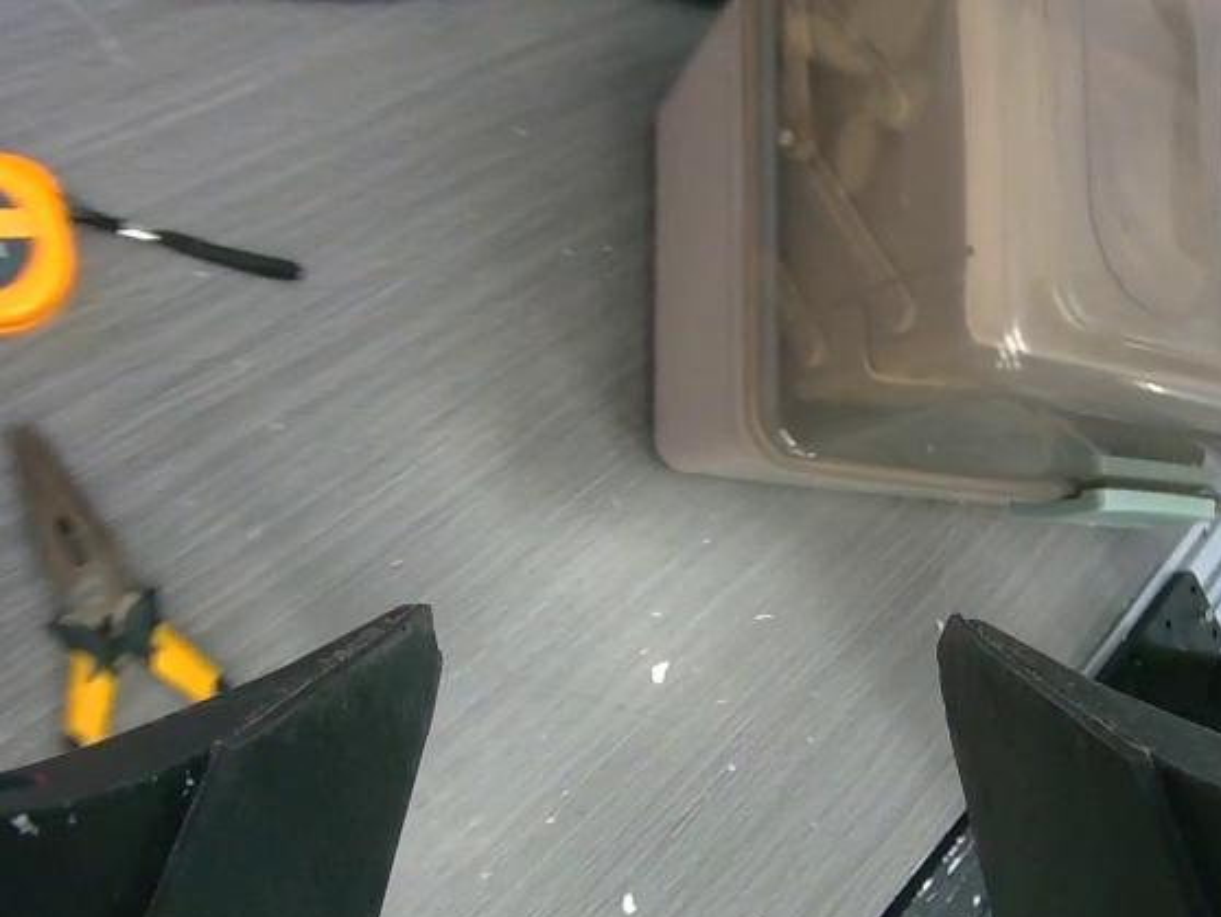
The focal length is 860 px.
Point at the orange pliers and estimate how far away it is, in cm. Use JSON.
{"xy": [110, 622], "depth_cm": 29.5}
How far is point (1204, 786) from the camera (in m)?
0.075
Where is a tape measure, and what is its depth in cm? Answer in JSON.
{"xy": [36, 228], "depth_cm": 28.4}
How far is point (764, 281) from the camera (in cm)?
31.1
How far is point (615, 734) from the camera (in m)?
0.397
